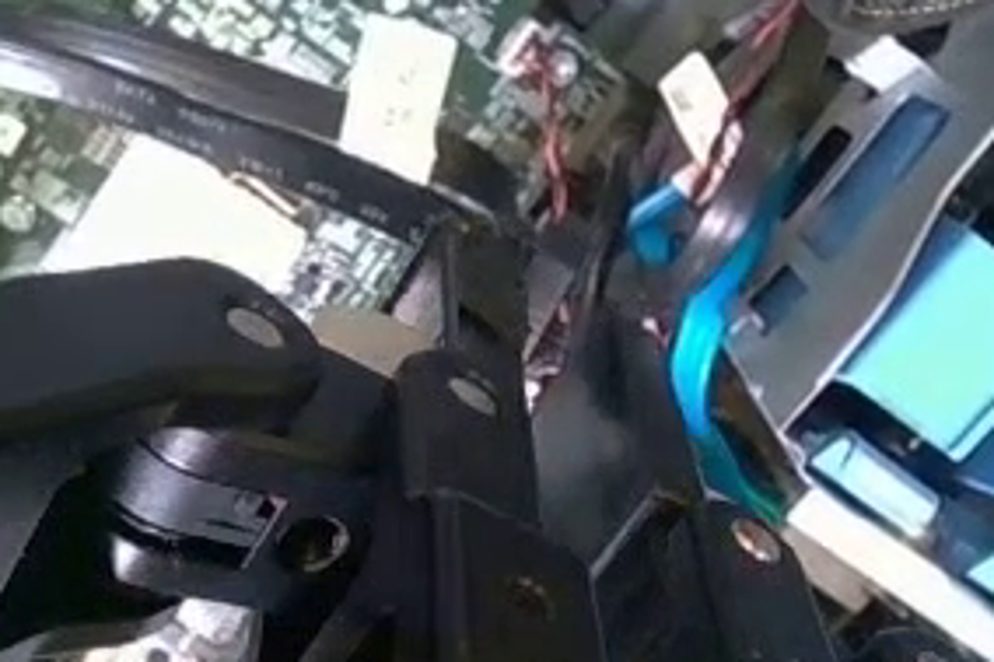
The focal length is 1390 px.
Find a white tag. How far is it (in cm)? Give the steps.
Location: (404, 64)
Edge pixels: (348, 88), (440, 108)
Size in the image = sqrt((440 - 348)^2 + (108 - 88)^2) = 94 px
Actual size: about 1.3 cm
Distance from the camera = focal length * actual size / size in the image = 1390 * 1.3 / 94 = 19.2 cm
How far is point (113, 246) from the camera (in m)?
0.310
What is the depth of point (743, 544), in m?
0.121
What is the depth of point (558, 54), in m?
0.307
